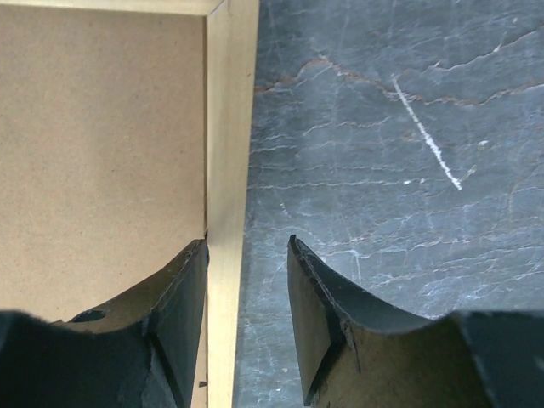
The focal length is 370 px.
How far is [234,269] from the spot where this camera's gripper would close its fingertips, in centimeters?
3.1

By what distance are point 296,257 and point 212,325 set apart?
4.03 inches

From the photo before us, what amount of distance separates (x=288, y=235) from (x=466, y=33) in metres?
0.11

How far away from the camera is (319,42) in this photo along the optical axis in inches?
5.16

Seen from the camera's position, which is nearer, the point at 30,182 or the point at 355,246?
the point at 30,182

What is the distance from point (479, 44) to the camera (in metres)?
0.14

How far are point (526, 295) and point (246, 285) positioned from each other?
0.563 feet

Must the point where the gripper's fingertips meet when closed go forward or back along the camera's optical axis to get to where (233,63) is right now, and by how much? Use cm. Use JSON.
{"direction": "back", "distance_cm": 2.3}

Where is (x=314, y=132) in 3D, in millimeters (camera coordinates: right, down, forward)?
(17, -29, 150)

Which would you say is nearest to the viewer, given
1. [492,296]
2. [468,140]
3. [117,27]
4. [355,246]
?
[117,27]

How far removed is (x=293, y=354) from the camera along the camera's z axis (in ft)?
0.78

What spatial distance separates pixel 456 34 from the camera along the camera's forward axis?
0.14m

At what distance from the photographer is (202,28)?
0.398 feet

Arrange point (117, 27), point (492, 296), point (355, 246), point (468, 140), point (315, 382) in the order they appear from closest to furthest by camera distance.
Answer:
1. point (315, 382)
2. point (117, 27)
3. point (468, 140)
4. point (355, 246)
5. point (492, 296)

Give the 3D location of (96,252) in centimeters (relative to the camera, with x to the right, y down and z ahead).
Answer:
(-8.1, 2.2, 16.5)

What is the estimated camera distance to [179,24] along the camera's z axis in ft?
0.39

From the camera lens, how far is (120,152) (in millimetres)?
140

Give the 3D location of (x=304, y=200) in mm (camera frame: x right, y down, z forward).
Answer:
(15, -2, 168)

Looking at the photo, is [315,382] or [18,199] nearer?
[315,382]

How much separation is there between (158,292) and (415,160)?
12.5cm

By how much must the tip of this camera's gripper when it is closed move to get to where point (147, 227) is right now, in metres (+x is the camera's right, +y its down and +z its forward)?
(-0.045, -0.007, 0.012)

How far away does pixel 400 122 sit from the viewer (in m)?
0.15

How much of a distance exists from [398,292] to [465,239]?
0.05 m

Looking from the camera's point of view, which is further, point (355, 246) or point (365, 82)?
point (355, 246)

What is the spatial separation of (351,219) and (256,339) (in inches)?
3.90

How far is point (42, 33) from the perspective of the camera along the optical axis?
0.11 metres

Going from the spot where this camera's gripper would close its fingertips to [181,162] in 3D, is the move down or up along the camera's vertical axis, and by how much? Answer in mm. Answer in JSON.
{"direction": "up", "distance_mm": 34}
